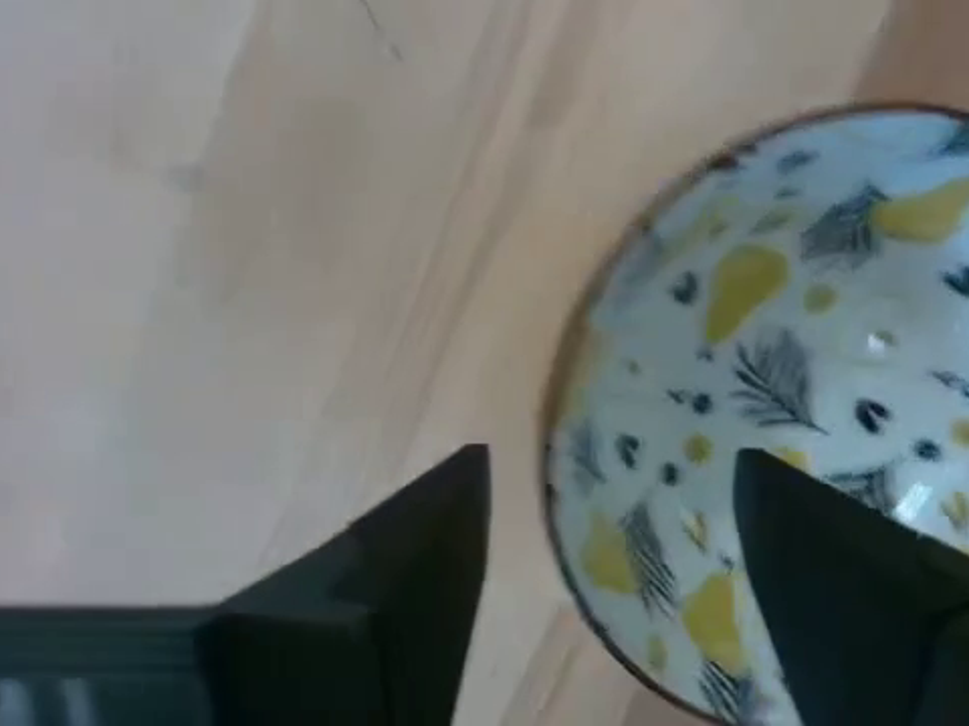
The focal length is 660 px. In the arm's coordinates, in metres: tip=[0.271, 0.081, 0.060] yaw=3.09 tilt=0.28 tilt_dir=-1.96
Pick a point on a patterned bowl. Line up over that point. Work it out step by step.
Patterned bowl: at (865, 384)
Spot straight below the gripper: (581, 422)
Offset right in the image ≈ 0.073 m
Offset up in the image ≈ 0.011 m
Image right, in the arm's axes = (cos(yaw), sin(yaw)) = (cos(3.09), sin(3.09)) = (-0.999, 0.052)
Image up, in the arm's axes = (-sin(yaw), cos(yaw)) = (-0.052, -0.999)
Move = offset right × image right + offset up × image up = 0.073 × (-0.999, 0.052) + 0.011 × (-0.052, -0.999) = (-0.073, -0.007) m
New position = tip + move = (0.271, 0.081) + (-0.073, -0.007) = (0.198, 0.074) m
Distance to move = √((-0.073)² + (-0.007)²) = 0.073 m
Already lined up (within 0.02 m)? 0.073 ≥ 0.02, so no
